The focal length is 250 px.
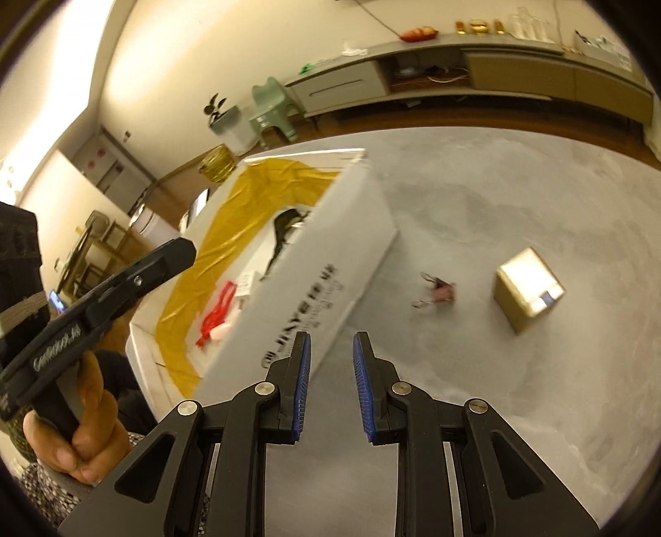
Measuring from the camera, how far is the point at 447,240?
0.869 feet

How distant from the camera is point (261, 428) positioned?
0.209 feet

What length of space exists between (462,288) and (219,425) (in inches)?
9.38

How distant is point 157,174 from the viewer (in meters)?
4.070

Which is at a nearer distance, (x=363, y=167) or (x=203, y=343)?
(x=363, y=167)

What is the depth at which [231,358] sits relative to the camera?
6.53 inches

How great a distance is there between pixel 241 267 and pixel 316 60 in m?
1.792

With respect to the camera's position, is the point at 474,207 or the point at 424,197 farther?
the point at 424,197

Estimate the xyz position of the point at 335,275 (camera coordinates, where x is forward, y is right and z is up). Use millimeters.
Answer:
(226, 8, -2)

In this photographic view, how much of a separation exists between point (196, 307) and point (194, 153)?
3616mm

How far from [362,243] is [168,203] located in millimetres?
3471

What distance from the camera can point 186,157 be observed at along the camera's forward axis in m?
3.172

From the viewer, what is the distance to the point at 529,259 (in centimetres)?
16.3

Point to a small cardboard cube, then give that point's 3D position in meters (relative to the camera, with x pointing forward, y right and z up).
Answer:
(529, 289), at (0.153, 0.158, -0.013)

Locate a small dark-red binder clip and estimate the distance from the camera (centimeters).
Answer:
[440,291], 21.3 centimeters

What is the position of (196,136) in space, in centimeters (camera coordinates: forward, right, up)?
(264.0, -169.0, 177.5)

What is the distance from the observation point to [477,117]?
1.007m

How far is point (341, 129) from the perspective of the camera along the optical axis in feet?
5.091

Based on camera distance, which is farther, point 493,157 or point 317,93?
point 317,93
